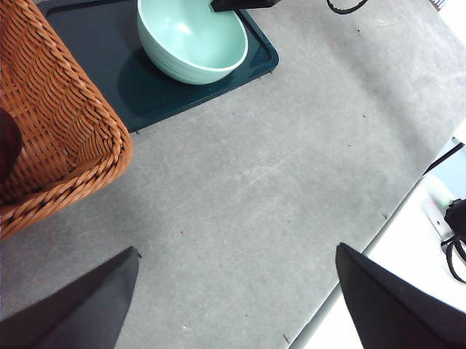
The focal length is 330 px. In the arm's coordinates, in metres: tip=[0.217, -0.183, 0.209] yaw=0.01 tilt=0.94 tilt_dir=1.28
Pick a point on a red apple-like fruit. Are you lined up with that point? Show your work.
Red apple-like fruit: at (10, 134)
Going straight down, the gripper lands at: (154, 316)
Offset right in the picture ≈ -0.121 m
Offset up in the picture ≈ 0.101 m
Picture right, in the arm's axes = (cos(yaw), sin(yaw)) = (cos(0.01), sin(0.01)) = (1.000, 0.010)
Picture up, in the arm's axes = (-sin(yaw), cos(yaw)) = (-0.010, 1.000)
Move = offset right · picture right + offset up · picture up = -0.121 · (1.000, 0.010) + 0.101 · (-0.010, 1.000) = (-0.122, 0.100) m
New position = tip + move = (0.217, -0.183) + (-0.122, 0.100) = (0.095, -0.083) m
Length of the move = √((-0.122)² + 0.100²) = 0.158 m
Lined up (within 0.02 m)? 0.158 ≥ 0.02, so no
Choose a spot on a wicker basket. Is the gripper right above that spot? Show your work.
Wicker basket: at (78, 145)
Going straight down, the gripper lands at: (154, 316)
Offset right in the picture ≈ -0.085 m
Offset up in the picture ≈ 0.126 m
Picture right, in the arm's axes = (cos(yaw), sin(yaw)) = (cos(0.01), sin(0.01)) = (1.000, 0.010)
Picture up, in the arm's axes = (-sin(yaw), cos(yaw)) = (-0.010, 1.000)
Move = offset right · picture right + offset up · picture up = -0.085 · (1.000, 0.010) + 0.126 · (-0.010, 1.000) = (-0.086, 0.125) m
New position = tip + move = (0.217, -0.183) + (-0.086, 0.125) = (0.131, -0.058) m
Length of the move = √((-0.086)² + 0.125²) = 0.152 m
Lined up (within 0.02 m)? 0.152 ≥ 0.02, so no
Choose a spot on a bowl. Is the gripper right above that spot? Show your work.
Bowl: at (196, 43)
Going straight down, the gripper lands at: (154, 316)
Offset right in the picture ≈ 0.009 m
Offset up in the picture ≈ 0.307 m
Picture right, in the arm's axes = (cos(yaw), sin(yaw)) = (cos(0.01), sin(0.01)) = (1.000, 0.010)
Picture up, in the arm's axes = (-sin(yaw), cos(yaw)) = (-0.010, 1.000)
Move = offset right · picture right + offset up · picture up = 0.009 · (1.000, 0.010) + 0.307 · (-0.010, 1.000) = (0.006, 0.307) m
New position = tip + move = (0.217, -0.183) + (0.006, 0.307) = (0.223, 0.124) m
Length of the move = √(0.006² + 0.307²) = 0.307 m
Lined up (within 0.02 m)? 0.307 ≥ 0.02, so no
